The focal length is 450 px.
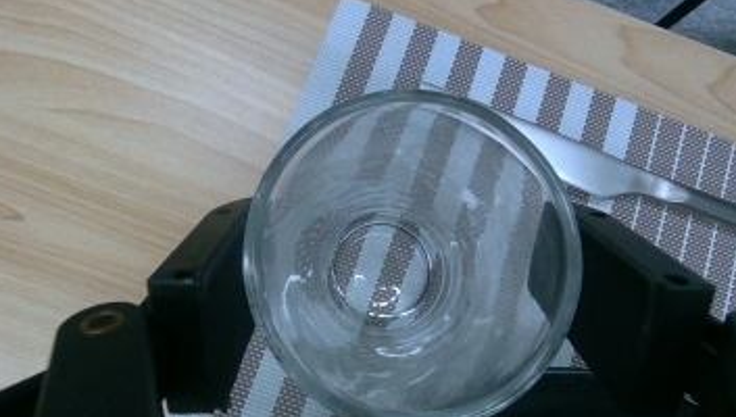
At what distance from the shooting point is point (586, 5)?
223 mm

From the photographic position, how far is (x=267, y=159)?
0.196 m

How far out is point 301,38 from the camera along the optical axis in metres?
0.206

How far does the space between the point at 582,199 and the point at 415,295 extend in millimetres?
90

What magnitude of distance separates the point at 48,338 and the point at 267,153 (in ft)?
0.376

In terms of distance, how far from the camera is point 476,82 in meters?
0.211

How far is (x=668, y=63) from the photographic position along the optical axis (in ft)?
0.732

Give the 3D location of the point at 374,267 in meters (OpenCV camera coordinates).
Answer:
(0.002, 0.024, 0.186)

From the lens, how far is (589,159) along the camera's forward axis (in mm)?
205

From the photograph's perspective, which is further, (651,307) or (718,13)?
(718,13)

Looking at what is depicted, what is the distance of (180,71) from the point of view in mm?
198

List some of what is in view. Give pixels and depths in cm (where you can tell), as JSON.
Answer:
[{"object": "striped woven mat", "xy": [586, 115], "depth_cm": 21.4}, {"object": "clear round glass", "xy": [413, 261]}, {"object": "steel utensil", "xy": [649, 190], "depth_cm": 20.6}]

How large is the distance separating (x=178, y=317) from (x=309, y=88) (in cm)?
15.0

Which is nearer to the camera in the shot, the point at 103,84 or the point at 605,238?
the point at 605,238

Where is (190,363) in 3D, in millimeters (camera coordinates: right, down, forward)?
(-29, 25, 73)

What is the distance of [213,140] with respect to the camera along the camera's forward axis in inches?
7.67

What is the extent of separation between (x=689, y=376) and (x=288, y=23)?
19.4 centimetres
